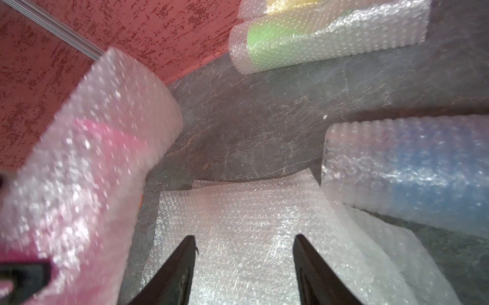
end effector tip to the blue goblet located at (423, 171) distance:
151 millimeters
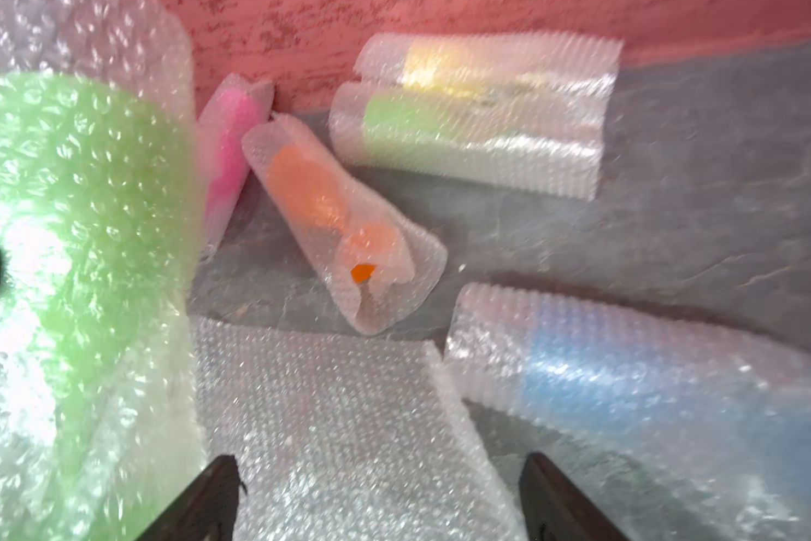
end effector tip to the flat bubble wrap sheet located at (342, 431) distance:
269 millimeters
